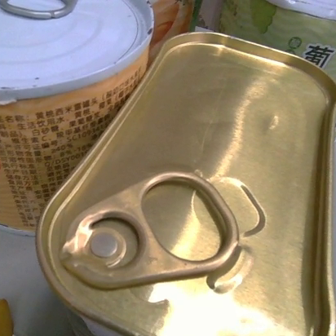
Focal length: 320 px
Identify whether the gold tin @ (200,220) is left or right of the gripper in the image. Right
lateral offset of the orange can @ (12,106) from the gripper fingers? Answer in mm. 26 mm left
